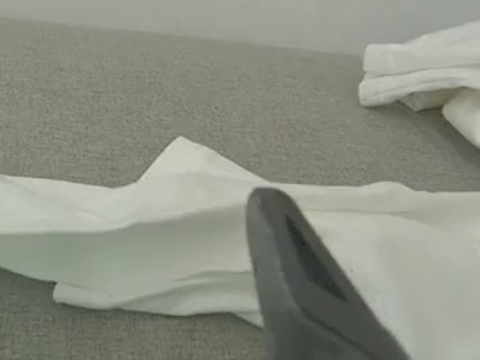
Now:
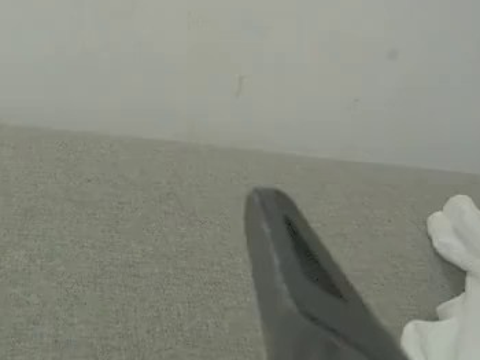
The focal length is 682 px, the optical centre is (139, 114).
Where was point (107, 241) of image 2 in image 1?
[81, 132]
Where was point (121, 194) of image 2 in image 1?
[97, 83]
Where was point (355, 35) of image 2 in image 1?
out of view
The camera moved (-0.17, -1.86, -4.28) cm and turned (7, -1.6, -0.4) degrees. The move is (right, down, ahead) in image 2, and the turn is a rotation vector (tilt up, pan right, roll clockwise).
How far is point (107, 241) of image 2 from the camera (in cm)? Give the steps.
Same point in image 1: (81, 132)
Lens distortion: small
Without the rotation = (81, 132) rotated by (-7, 1.6, 0.4) degrees = (99, 216)
Disparity in y = 216 - 241 = -25 px
Pixels from centre = 216 - 114 = 102 px
Depth = (focal length * move down - pixels from centre * move ahead) / disparity = (682 * (-1.86) - 102 * (-4.28)) / (-25) = (-1268.52 - (-436.56)) / (-25) = -831.96 / (-25) = 33.3 cm
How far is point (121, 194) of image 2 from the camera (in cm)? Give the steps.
Same point in image 1: (97, 83)
Lens distortion: small
Without the rotation = (97, 83) rotated by (-7, 1.6, 0.4) degrees = (116, 166)
Disparity in y = 166 - 194 = -28 px
Pixels from centre = 166 - 114 = 52 px
Depth = (focal length * move down - pixels from centre * move ahead) / disparity = (682 * (-1.86) - 52 * (-4.28)) / (-28) = (-1268.52 - (-222.56)) / (-28) = -1045.96 / (-28) = 37.4 cm
